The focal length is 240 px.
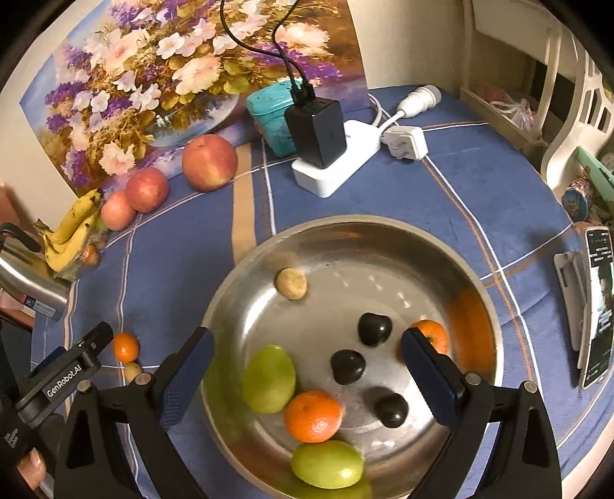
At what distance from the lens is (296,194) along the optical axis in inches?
10.10

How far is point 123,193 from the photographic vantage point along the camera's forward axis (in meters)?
0.302

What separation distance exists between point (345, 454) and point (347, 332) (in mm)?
96

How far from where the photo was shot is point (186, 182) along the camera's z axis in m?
0.327

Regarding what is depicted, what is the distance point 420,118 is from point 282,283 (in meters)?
0.327

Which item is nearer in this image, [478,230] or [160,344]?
[478,230]

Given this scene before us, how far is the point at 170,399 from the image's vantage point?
0.061m

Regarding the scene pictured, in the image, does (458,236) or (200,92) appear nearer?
(458,236)

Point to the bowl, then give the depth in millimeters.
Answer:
[383,230], 182 millimeters

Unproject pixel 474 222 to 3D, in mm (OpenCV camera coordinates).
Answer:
(172, -41, 191)

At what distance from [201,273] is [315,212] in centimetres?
13.7

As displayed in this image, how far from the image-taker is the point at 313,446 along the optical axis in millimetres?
123

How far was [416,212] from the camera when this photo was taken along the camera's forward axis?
0.212m

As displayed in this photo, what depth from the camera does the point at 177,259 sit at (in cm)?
25.3

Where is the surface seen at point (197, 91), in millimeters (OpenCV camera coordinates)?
(-158, -252, 248)

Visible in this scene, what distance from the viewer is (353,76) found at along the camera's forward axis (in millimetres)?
270

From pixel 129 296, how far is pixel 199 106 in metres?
0.292

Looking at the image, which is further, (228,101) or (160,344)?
(228,101)
